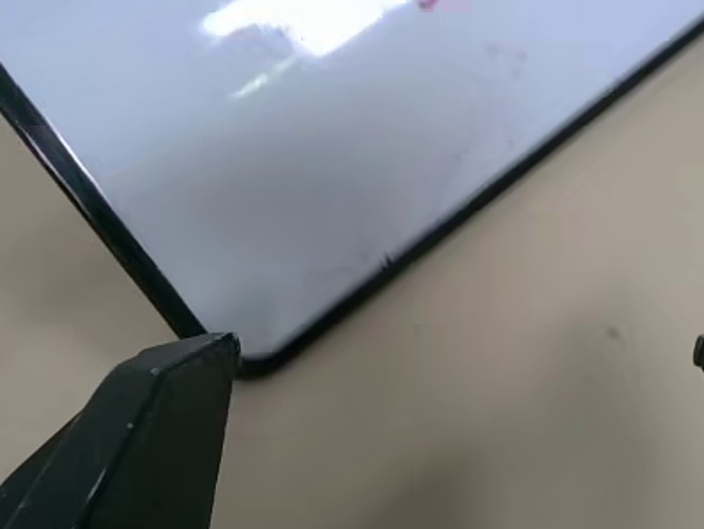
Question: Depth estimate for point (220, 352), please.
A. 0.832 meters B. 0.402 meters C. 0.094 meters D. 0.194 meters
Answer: C

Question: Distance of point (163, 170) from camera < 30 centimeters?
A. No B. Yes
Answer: B

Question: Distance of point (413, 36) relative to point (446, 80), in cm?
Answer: 1.2 centimeters

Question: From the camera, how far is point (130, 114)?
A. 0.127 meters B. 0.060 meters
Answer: A

